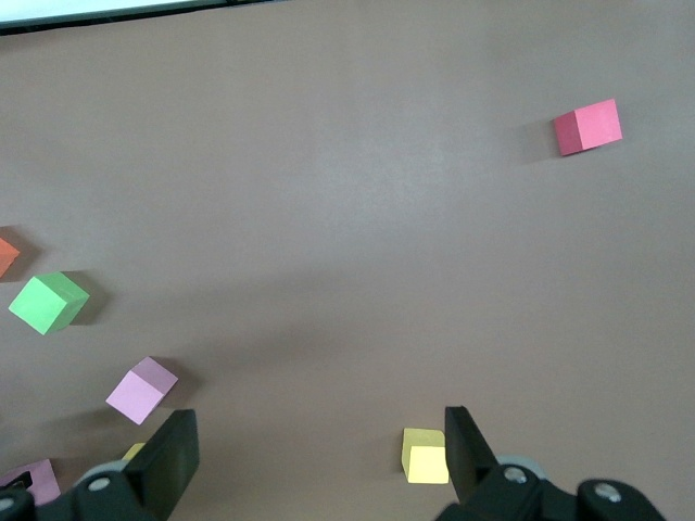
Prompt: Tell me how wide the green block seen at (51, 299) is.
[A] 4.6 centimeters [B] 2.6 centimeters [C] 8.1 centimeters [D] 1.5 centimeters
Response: C

